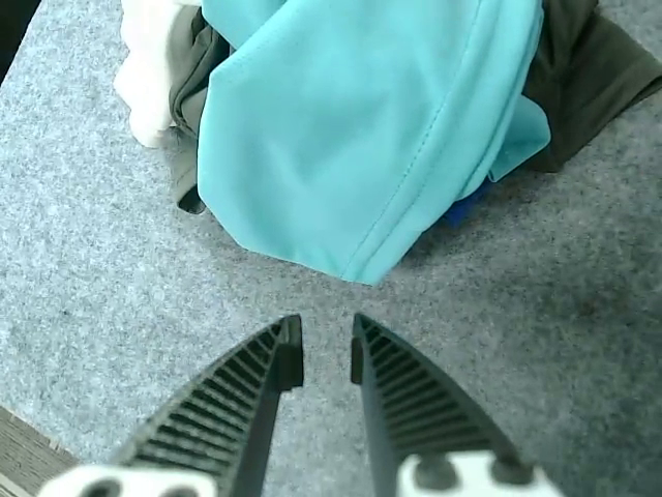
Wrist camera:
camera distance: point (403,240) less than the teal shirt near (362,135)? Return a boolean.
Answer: False
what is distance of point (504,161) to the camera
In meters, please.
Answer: 0.20
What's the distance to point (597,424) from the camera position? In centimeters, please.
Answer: 22
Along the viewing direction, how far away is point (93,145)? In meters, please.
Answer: 0.35
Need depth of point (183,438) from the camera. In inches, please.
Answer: 3
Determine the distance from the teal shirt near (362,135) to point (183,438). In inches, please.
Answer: 4
